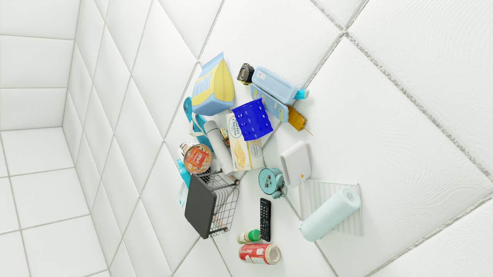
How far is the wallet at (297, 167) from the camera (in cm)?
102.6
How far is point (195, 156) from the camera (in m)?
1.369
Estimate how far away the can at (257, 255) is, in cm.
122.7
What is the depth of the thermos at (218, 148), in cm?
134.6
